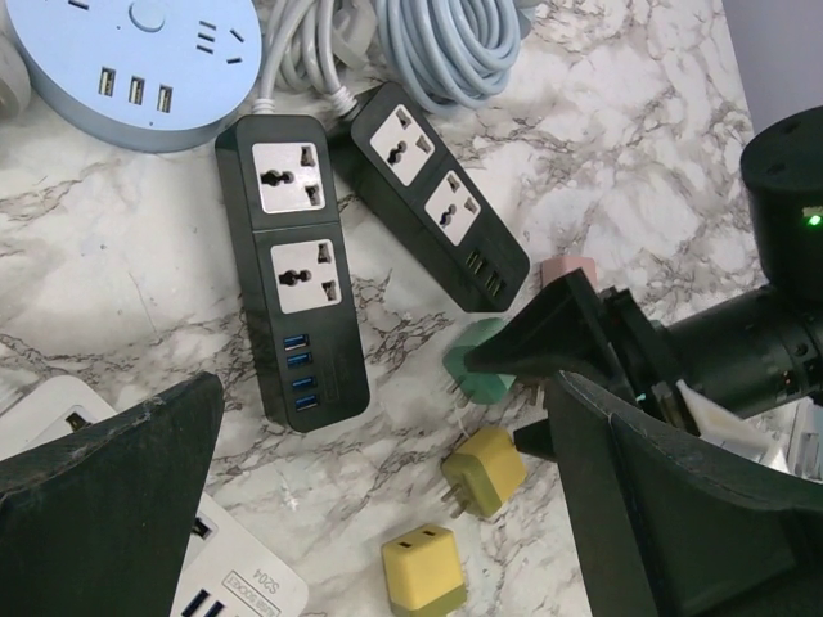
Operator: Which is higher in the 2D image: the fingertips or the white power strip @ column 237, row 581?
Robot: the fingertips
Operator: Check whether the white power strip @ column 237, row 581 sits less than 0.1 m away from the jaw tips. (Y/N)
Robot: N
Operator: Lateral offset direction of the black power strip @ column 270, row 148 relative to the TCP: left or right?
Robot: left
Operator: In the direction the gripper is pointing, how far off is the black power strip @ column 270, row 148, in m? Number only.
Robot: 0.156
